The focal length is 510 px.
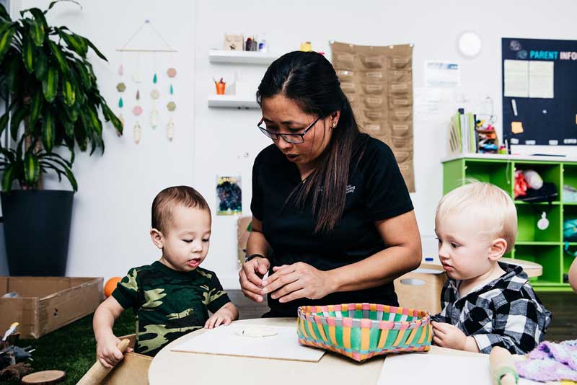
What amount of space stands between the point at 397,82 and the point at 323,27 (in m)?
0.75

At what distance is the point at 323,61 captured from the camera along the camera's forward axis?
1.23 m

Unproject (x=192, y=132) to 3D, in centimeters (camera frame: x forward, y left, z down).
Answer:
(398, 75, -47)

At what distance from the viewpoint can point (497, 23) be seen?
4.31 metres

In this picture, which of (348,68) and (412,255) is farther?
(348,68)

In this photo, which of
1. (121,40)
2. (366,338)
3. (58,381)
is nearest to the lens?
(366,338)

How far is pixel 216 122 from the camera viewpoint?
4027 millimetres

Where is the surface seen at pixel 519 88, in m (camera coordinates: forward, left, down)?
(4.32, -1.95, -0.88)

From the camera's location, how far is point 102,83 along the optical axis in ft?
12.8

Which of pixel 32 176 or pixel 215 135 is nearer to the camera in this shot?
pixel 32 176

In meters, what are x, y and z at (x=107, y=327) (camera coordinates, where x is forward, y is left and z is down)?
(1.06, 0.37, 0.28)

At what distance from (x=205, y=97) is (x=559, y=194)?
9.40 ft

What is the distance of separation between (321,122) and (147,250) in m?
2.99

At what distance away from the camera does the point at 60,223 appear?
3.43 m

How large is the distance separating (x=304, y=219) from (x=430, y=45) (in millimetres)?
3485

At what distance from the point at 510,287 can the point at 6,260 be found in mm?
3598

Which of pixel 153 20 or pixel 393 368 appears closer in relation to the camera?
pixel 393 368

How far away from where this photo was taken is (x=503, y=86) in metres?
4.31

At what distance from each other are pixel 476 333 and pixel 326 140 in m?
0.54

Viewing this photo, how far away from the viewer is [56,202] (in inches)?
132

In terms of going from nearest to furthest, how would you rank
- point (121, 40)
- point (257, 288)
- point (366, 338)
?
point (366, 338)
point (257, 288)
point (121, 40)

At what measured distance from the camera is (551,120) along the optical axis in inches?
171

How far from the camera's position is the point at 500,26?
14.2 feet
